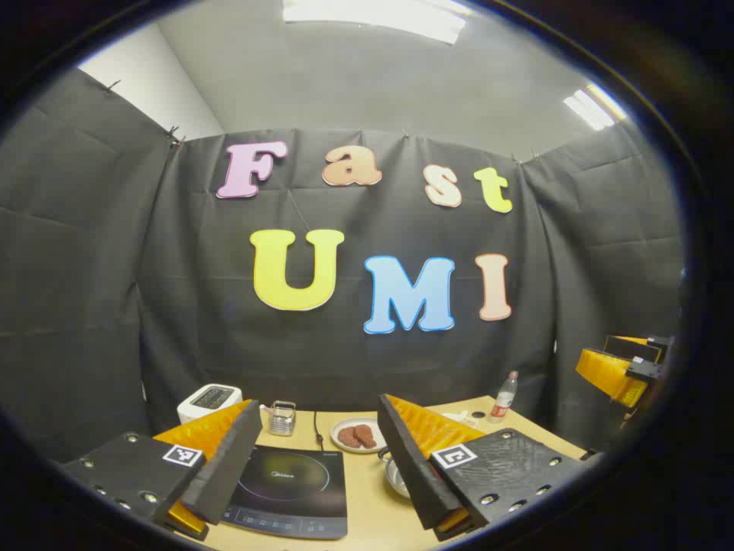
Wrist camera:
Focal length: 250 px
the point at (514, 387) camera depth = 735 mm
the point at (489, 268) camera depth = 1085 mm
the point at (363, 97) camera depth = 1792 mm
